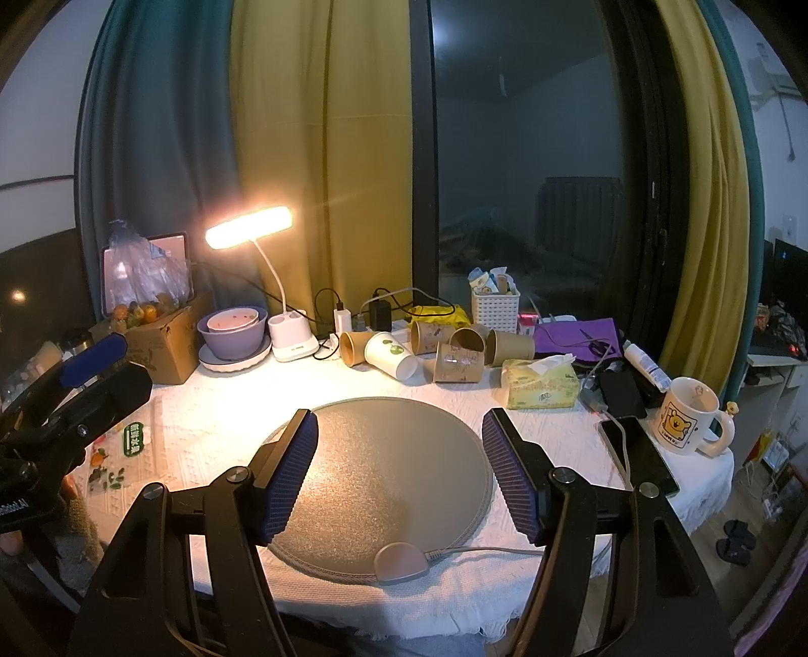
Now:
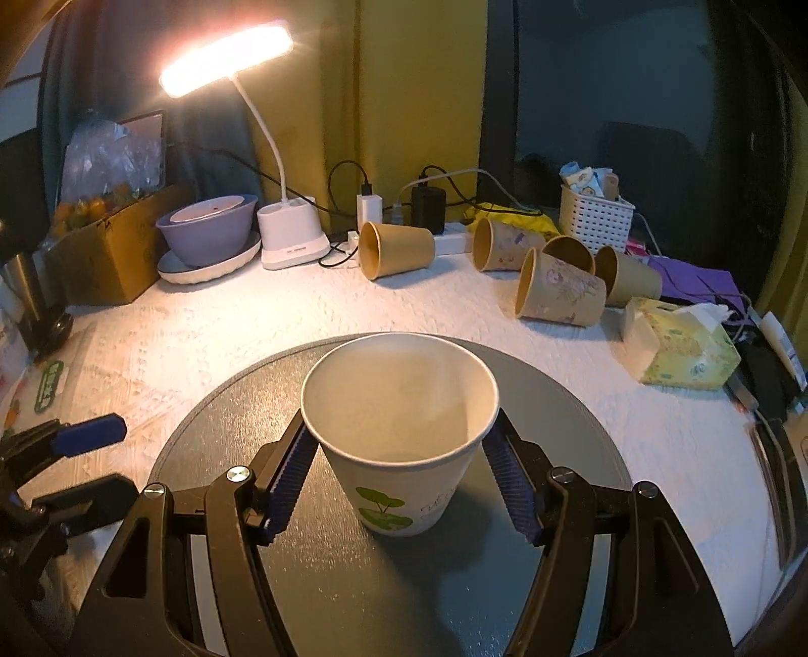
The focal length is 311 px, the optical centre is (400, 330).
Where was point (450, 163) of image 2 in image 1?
[392, 283]
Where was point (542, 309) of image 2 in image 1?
[445, 376]
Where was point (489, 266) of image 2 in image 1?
[420, 352]
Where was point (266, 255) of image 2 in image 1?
[277, 352]
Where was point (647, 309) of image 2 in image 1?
[510, 367]
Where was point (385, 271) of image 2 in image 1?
[358, 361]
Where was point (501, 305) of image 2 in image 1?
[426, 375]
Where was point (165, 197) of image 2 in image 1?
[196, 306]
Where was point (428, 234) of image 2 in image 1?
[382, 334]
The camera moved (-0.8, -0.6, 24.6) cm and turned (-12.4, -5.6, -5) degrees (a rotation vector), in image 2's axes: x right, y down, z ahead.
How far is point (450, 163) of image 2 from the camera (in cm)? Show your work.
Match in image 1: (392, 283)
Lens distortion: too large to triangulate
Estimated depth: about 41.0 cm
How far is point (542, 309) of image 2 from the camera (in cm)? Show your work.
Match in image 1: (445, 376)
Lens distortion: too large to triangulate
Estimated depth: about 27.0 cm
